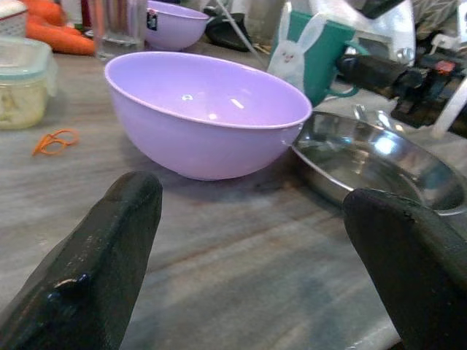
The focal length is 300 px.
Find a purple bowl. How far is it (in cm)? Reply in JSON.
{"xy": [209, 110], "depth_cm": 26.2}
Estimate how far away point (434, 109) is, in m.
0.263
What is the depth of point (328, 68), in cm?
30.7
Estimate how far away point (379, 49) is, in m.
0.625
